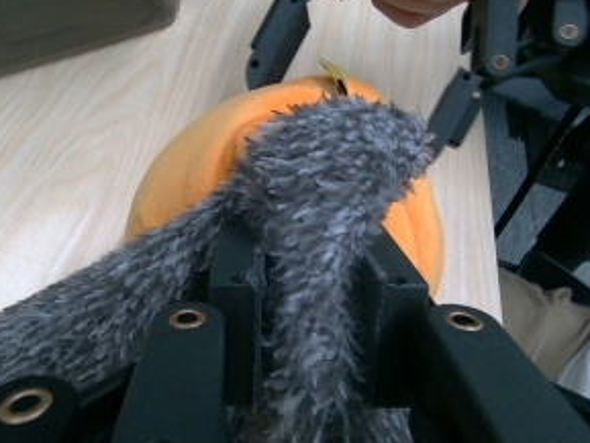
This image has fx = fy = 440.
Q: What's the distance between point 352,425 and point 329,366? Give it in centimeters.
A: 1.1
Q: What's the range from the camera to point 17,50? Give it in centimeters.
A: 25.4
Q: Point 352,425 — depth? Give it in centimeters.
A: 7.6
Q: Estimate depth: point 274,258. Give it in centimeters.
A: 8.6
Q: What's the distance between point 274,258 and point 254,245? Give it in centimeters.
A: 0.5
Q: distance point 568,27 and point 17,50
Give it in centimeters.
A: 28.0
